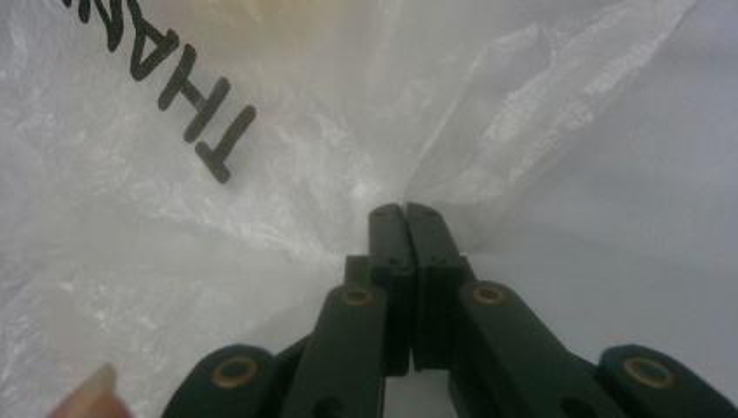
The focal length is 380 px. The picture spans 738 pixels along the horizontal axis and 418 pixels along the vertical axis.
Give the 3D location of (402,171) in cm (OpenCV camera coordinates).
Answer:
(1.3, -1.5, 14.8)

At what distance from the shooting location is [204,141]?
6.91 inches

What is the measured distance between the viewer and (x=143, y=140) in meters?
0.181

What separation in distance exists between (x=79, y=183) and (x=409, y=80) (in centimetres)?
16.4

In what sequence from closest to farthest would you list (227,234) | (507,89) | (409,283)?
(409,283)
(507,89)
(227,234)

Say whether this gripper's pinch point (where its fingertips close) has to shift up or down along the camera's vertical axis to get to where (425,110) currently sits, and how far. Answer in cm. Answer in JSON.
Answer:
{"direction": "up", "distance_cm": 4.6}

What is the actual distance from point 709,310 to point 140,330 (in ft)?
0.628

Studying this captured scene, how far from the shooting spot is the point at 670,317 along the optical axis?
10.6 centimetres

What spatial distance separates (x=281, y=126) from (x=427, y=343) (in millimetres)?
121

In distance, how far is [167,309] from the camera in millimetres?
152

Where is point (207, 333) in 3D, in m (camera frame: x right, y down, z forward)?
(-0.060, 0.046, 0.140)

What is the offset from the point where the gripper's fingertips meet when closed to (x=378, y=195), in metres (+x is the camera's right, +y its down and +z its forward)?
(-0.005, -0.012, 0.035)

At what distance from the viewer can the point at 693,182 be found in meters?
0.117

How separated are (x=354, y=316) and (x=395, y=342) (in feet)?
0.066

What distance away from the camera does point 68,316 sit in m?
0.159

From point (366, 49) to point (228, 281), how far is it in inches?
4.48

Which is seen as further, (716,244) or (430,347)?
(716,244)

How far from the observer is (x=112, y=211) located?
17.6cm

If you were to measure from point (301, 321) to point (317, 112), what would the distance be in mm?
88

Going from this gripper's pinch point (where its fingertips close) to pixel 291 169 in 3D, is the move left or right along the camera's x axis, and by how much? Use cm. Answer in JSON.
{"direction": "left", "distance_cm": 4.2}

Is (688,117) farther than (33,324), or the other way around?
(33,324)

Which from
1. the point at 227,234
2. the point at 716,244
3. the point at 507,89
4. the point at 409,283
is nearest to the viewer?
the point at 409,283

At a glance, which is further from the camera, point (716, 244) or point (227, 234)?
point (227, 234)

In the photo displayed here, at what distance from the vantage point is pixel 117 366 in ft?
0.461

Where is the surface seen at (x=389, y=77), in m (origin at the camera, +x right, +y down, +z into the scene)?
(0.009, -0.056, 0.161)

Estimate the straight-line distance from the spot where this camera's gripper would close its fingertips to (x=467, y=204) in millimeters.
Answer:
31

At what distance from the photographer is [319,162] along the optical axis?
161mm
